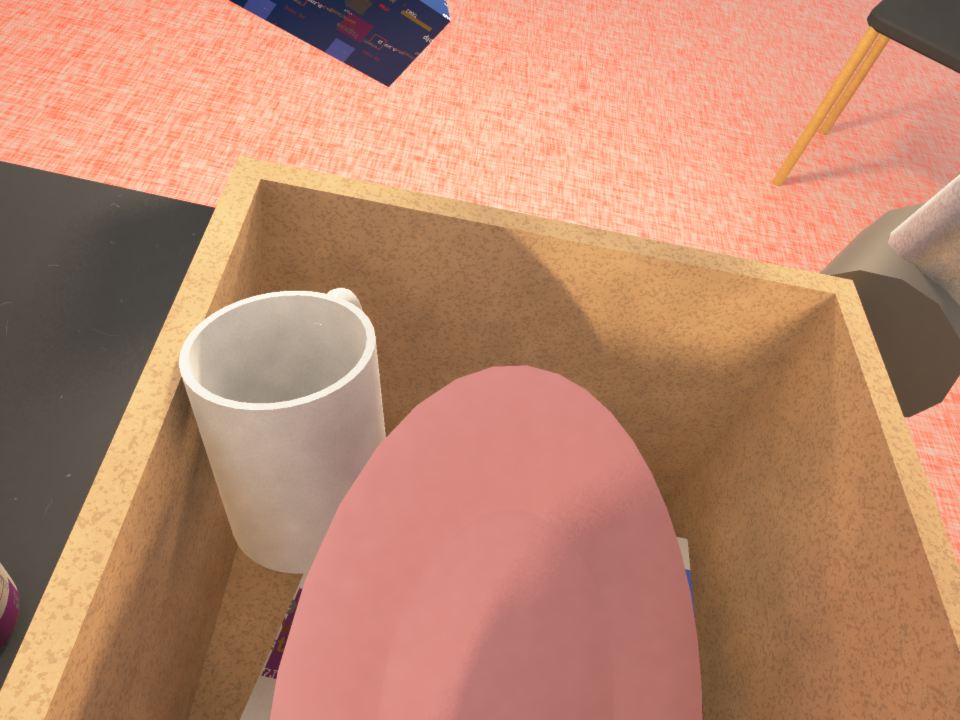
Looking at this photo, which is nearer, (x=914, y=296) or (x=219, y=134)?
(x=914, y=296)

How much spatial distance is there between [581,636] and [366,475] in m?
0.144

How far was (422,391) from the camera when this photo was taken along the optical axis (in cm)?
44.0

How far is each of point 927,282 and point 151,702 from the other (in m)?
0.401

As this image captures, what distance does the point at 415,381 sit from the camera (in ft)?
1.419

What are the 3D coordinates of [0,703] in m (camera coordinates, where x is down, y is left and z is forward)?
(0.086, 0.120, 0.186)

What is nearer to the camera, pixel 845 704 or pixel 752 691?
pixel 845 704

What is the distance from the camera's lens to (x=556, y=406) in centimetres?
28.3

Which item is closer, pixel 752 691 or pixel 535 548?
pixel 535 548

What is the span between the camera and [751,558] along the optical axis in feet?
1.291

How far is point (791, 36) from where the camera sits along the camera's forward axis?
2.587 m

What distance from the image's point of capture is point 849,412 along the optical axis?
33.3 centimetres

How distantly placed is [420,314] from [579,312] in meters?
0.082

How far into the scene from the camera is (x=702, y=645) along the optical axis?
1.410 ft

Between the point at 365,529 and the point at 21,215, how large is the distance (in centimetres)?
51.8

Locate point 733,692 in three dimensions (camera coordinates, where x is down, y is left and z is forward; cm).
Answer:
(17.3, -13.2, 38.8)

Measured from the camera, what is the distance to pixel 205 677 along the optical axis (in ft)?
1.302
